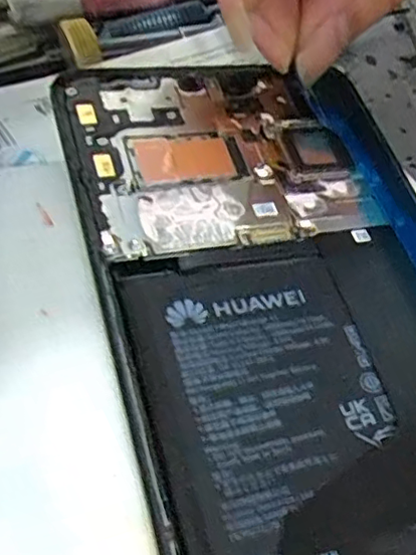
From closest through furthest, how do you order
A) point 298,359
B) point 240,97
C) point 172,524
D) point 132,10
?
point 172,524, point 298,359, point 240,97, point 132,10

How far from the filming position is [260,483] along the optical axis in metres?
0.093

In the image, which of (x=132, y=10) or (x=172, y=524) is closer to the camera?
(x=172, y=524)

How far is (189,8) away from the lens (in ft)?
0.710

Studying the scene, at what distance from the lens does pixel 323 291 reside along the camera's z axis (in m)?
0.123

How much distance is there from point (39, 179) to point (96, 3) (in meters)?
0.081

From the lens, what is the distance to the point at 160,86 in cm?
16.5

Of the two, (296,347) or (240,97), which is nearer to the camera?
(296,347)

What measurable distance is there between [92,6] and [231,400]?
151 mm

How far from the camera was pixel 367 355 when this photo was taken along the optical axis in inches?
4.39

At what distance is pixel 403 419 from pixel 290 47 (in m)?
0.098

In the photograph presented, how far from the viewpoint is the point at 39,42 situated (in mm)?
208

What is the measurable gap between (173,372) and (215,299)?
0.061ft

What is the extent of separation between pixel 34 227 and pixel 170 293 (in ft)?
0.131

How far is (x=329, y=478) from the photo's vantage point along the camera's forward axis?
94 millimetres

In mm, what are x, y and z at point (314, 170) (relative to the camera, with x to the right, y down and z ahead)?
(27, -25, 149)

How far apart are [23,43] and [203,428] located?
5.92 inches

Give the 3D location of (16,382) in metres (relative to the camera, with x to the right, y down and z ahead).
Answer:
(-0.036, 0.021, 0.117)

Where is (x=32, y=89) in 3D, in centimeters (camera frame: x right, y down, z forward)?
(-4.5, -4.8, 18.6)

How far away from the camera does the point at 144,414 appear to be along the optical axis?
0.108m

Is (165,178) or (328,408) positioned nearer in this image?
(328,408)

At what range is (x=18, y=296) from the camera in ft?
0.422

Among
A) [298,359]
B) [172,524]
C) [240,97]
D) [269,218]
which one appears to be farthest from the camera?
[240,97]
